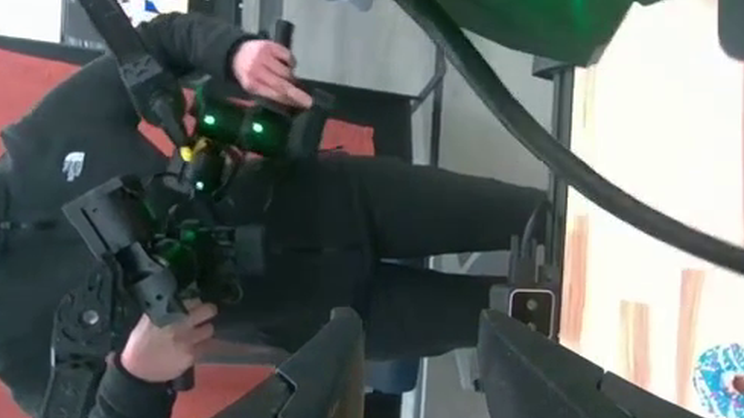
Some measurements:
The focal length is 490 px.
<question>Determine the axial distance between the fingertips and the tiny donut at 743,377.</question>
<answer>approximately 5.1 inches</answer>
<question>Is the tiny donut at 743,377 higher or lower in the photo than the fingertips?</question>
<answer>lower</answer>
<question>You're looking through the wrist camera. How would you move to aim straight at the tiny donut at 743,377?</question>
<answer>right: 7.6 inches, down: 4.2 inches</answer>
